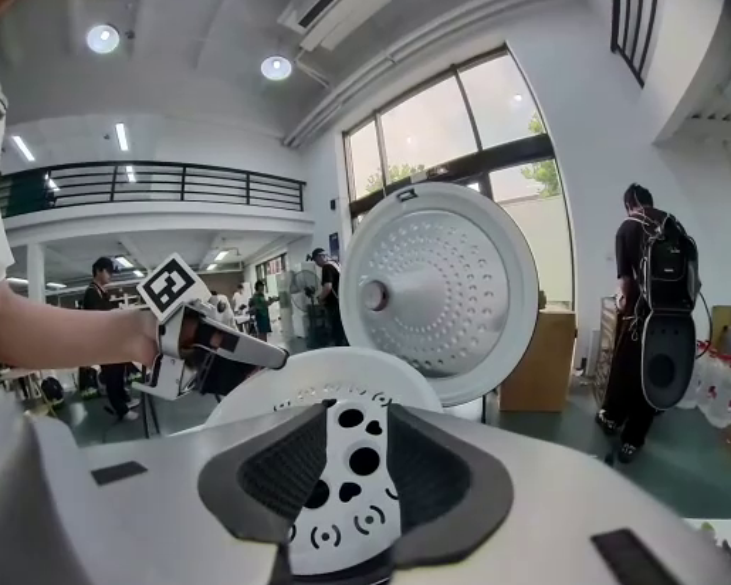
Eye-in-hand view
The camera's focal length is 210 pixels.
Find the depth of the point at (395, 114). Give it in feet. About 10.9 feet.
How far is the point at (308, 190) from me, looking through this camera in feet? About 15.4 feet from the camera.
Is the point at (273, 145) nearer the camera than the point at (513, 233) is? no
